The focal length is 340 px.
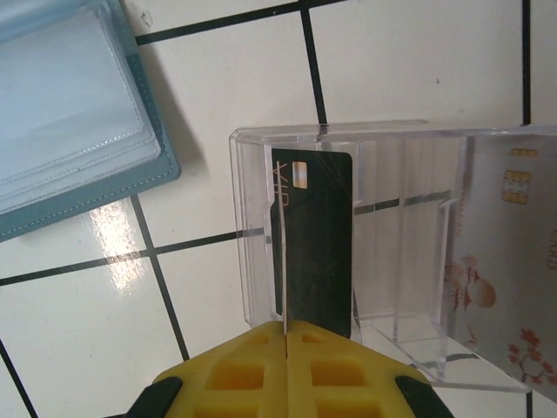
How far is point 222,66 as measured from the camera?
0.159 meters

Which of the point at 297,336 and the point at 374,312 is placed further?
the point at 374,312

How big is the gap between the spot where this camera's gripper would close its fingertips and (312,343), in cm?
1.9

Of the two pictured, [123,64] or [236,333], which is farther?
[236,333]

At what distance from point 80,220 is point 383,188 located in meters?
0.157

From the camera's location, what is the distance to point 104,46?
0.492ft

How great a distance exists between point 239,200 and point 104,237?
2.93 inches

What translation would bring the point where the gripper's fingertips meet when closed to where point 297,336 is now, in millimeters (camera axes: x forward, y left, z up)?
(-14, -2, 6)

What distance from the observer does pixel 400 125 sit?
0.168 meters

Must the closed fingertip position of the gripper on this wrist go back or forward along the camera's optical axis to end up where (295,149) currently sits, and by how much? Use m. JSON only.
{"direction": "forward", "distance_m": 0.033}

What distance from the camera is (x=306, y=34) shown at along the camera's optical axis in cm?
15.6

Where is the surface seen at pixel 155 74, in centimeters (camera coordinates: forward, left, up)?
(15.9, 5.7, 6.4)

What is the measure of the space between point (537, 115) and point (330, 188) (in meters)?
0.125

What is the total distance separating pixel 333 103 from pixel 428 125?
0.048 metres

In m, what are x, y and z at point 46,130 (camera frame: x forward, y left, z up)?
(0.154, 0.105, 0.037)

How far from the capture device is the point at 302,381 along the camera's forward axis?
0.201 feet

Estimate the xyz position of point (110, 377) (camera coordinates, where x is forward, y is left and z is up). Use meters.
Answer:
(0.202, 0.100, -0.098)

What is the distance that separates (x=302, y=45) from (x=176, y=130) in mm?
71

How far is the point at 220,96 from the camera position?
0.162 meters

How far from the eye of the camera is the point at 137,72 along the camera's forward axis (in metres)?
0.151

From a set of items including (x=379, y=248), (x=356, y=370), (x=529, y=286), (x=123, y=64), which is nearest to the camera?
(x=356, y=370)

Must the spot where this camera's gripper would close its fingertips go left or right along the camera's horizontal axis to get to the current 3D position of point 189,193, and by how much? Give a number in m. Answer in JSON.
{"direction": "left", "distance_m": 0.047}

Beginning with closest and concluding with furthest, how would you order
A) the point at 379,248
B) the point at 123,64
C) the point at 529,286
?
the point at 529,286
the point at 123,64
the point at 379,248

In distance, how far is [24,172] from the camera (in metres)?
0.155

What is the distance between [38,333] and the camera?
193mm

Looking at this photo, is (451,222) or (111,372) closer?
(451,222)

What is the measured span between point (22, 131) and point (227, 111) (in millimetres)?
93
